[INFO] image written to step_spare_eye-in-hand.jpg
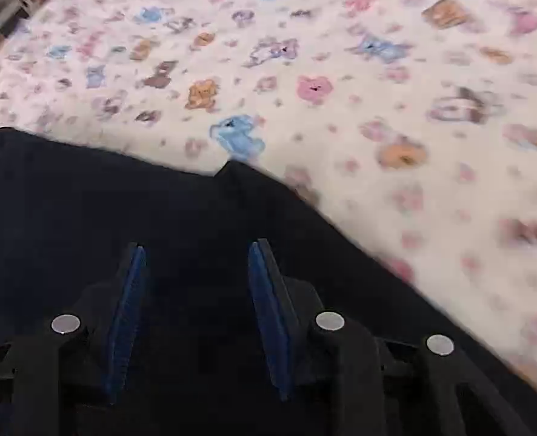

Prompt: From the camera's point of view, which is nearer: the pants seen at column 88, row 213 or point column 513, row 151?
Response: point column 513, row 151

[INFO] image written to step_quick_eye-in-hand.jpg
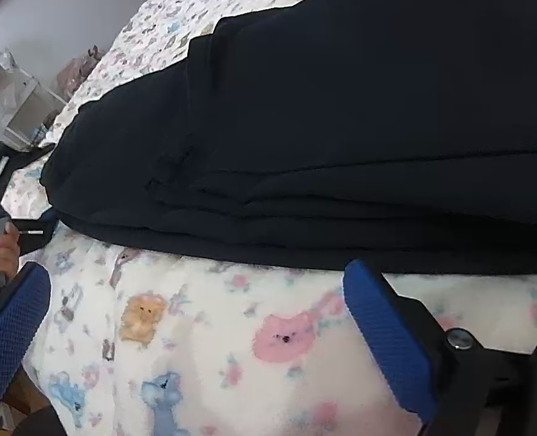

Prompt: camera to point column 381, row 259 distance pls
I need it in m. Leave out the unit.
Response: 0.131

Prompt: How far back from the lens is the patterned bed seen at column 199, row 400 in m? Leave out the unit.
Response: 0.148

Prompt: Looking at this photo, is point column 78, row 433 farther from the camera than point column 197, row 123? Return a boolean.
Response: False

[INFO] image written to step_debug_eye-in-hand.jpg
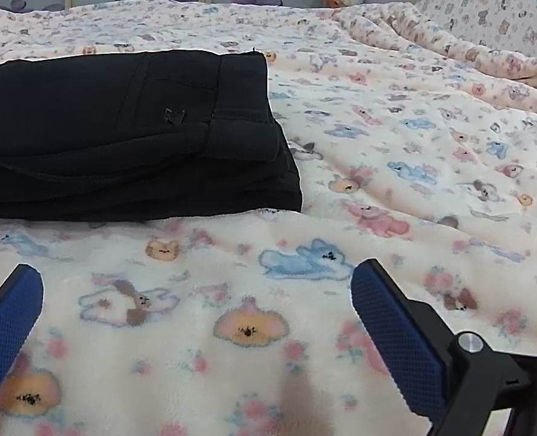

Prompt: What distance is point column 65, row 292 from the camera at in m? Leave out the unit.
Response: 0.144

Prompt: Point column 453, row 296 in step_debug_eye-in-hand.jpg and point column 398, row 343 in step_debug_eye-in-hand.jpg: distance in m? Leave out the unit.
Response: 0.107

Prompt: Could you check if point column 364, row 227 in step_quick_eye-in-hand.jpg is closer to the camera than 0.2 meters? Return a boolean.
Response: True

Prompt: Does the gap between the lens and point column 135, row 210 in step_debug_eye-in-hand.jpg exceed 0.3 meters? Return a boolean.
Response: False

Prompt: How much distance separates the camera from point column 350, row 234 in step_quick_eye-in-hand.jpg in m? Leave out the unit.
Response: 0.142

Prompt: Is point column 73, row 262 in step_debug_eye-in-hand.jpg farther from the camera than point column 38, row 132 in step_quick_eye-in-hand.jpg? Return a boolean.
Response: False

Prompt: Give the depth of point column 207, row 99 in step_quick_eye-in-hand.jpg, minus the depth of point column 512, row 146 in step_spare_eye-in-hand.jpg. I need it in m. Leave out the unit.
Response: 0.083

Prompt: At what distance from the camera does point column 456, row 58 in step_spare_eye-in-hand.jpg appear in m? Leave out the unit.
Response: 0.215

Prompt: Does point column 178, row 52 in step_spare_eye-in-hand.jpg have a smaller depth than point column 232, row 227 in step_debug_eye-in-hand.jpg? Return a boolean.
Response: False

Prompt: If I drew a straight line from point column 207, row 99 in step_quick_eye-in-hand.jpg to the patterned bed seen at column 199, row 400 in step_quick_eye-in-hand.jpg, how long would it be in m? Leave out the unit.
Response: 0.202

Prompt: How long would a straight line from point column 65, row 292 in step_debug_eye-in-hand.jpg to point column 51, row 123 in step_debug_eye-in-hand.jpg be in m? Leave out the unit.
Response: 0.150

